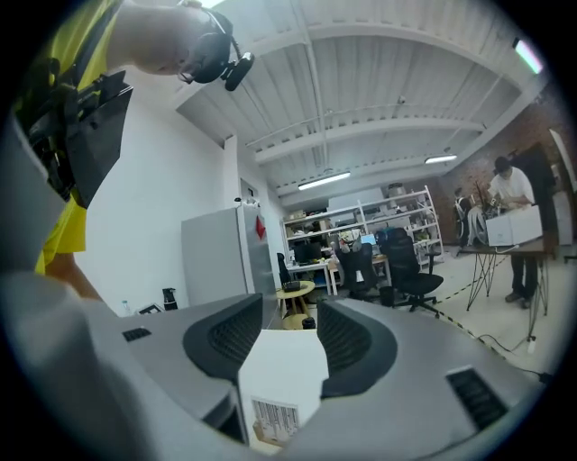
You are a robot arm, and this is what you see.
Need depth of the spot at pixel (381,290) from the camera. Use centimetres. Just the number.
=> 167.6
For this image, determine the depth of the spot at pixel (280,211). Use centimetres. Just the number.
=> 381.1
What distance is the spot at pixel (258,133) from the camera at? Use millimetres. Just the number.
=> 1824
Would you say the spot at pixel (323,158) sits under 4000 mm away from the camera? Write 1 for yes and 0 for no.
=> 1
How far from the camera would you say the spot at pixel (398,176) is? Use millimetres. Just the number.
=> 3115
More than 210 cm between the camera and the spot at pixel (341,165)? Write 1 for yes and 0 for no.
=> 1
